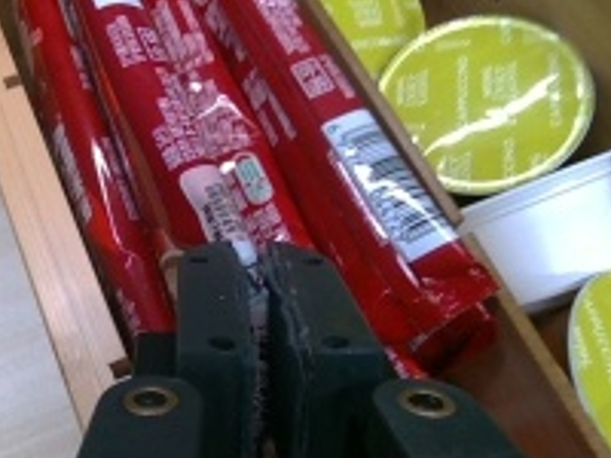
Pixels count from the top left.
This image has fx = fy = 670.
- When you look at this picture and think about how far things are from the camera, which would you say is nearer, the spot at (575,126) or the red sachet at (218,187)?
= red sachet at (218,187)
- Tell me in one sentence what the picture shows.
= Dark gripper jaws are positioned over long red packets with white print in a wooden organizer, with yellow-green foil-lidded pods in the neighboring section.
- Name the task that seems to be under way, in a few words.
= Picking up a red packet
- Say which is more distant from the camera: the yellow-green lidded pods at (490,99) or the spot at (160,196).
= yellow-green lidded pods at (490,99)
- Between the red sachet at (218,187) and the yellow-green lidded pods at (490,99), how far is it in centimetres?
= 9.1
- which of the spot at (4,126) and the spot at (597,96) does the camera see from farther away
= spot at (597,96)
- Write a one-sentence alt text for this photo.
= A dark gripper reaches into a wooden compartment of shiny red packets beside round yellow-green lidded pods.
